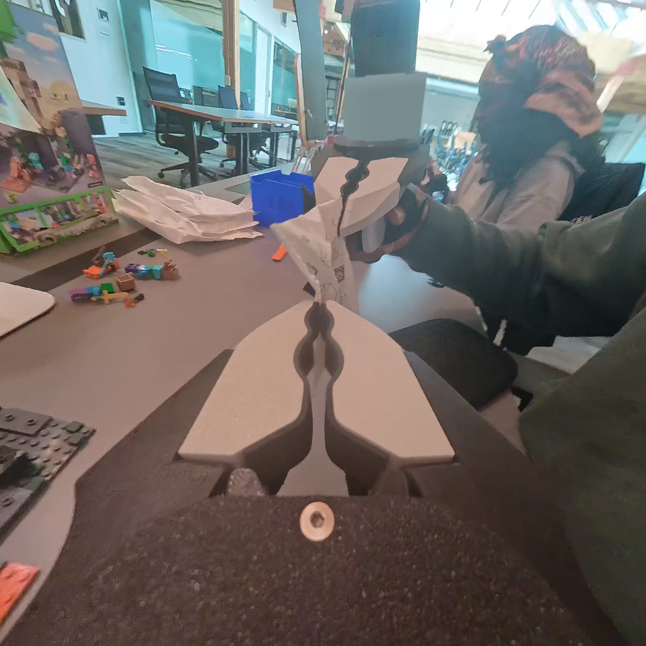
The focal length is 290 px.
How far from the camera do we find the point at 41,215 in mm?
405

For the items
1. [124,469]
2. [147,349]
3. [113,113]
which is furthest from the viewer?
[113,113]

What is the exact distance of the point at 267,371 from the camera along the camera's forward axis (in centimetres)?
8.6

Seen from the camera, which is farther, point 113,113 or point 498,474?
point 113,113

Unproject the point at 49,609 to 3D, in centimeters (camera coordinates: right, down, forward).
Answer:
(-4.0, 4.2, 4.1)

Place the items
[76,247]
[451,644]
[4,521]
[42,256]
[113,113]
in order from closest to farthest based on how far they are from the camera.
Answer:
[451,644], [4,521], [42,256], [76,247], [113,113]

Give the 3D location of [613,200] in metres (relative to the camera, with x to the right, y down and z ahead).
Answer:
(0.770, -0.324, 0.763)

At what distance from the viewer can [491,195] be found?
0.878 m

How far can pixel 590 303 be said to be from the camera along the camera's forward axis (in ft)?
1.094

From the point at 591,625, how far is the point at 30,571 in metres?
0.242

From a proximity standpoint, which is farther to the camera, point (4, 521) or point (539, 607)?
point (4, 521)

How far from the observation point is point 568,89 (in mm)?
690

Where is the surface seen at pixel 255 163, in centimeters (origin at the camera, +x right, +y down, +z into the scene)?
(-107.3, -251.1, 450.9)

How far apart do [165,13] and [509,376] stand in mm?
7134

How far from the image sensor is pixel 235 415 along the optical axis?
0.072 m

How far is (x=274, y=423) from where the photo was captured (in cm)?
7.0

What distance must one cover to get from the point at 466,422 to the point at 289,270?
44.7cm

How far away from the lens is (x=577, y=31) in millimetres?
4462

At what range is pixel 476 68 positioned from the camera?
4.946 m

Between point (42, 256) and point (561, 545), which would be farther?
point (42, 256)

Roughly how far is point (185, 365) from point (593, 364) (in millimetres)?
377

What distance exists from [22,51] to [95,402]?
0.459 metres

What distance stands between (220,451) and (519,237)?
0.427m
